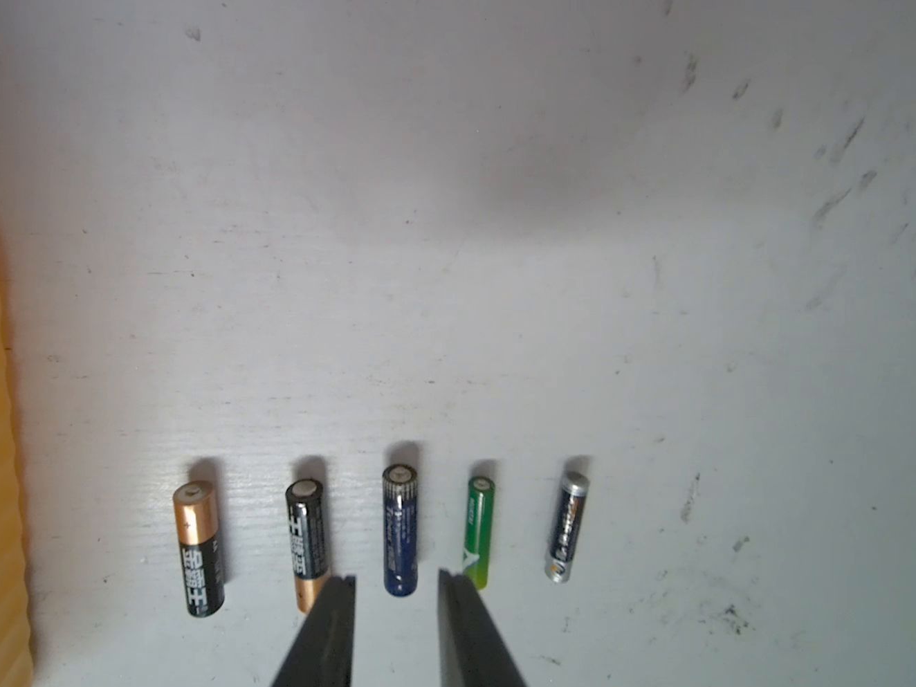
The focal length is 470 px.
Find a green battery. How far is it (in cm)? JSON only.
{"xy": [481, 486], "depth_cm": 17.4}
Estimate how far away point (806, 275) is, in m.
0.16
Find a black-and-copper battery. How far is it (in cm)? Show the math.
Position in the image: (194, 497)
Edge pixels: (192, 481), (209, 615)
Apparent span = √((209 - 192)² + (615 - 481)²) = 135 px
Physical span ≈ 5.0 cm
Distance = focal length · physical span / apparent span = 470 · 5.0 / 135 = 17.4 cm
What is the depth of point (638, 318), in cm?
16.5
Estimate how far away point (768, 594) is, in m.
0.20
